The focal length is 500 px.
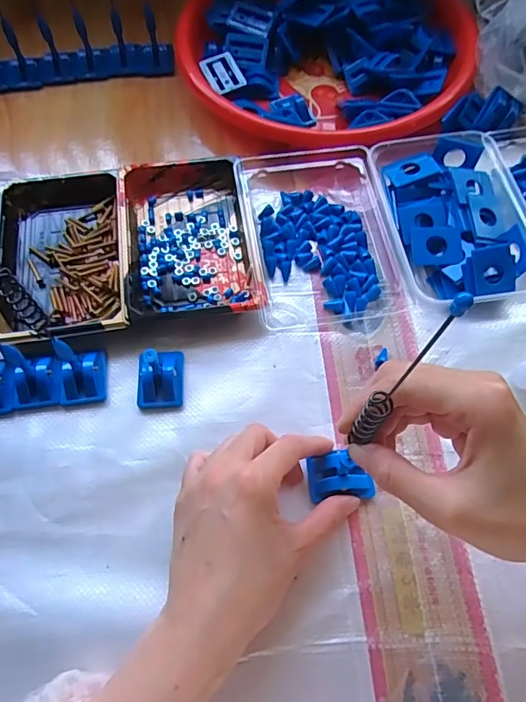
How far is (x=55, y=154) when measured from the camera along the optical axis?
1.629 ft

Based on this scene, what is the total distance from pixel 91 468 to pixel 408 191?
339mm

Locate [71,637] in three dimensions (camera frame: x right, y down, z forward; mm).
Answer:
(-117, 175, 305)

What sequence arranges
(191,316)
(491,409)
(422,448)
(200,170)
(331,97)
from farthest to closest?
(331,97), (200,170), (191,316), (422,448), (491,409)

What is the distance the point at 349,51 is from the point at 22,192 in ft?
1.173

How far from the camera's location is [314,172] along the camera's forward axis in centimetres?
46.9

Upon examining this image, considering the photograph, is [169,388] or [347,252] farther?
[347,252]

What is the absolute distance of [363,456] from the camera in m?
0.265

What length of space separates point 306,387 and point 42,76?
17.69 inches

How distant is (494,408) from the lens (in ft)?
0.750

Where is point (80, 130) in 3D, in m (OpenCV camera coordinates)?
(-0.188, -0.228, 0.514)

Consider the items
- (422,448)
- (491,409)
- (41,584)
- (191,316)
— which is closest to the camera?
(491,409)

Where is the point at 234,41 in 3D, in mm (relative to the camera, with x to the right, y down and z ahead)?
(-30, -326, 523)

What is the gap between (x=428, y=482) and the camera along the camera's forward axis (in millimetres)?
241

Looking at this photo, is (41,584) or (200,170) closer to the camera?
(41,584)

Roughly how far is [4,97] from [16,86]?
17 mm

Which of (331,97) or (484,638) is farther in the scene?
(331,97)

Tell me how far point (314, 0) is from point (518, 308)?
38.5 centimetres

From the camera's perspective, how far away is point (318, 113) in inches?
20.14

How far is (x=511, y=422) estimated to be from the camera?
230 millimetres

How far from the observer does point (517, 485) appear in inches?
9.04

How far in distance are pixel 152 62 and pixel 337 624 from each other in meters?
0.558

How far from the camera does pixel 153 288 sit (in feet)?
1.358
